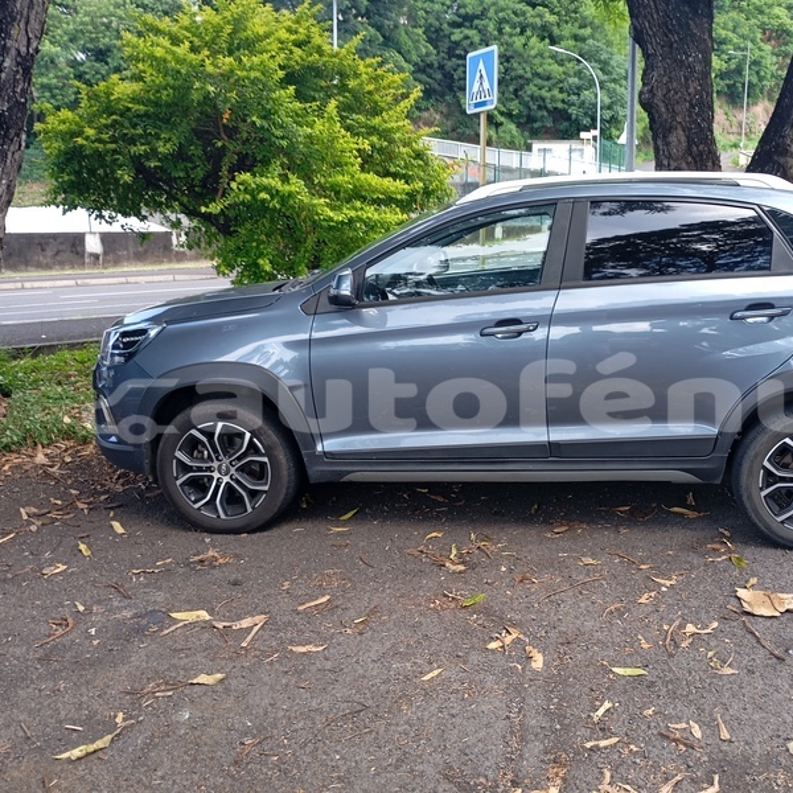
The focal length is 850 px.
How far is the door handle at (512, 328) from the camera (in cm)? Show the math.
Edge pixels: (480, 330), (537, 328)
Physical size ≈ 23.6 cm
Size in the image = sqrt((537 - 480)^2 + (330 - 328)^2) = 57 px
Depth = focal length * physical size / size in the image = 850 * 23.6 / 57 = 351.9 cm
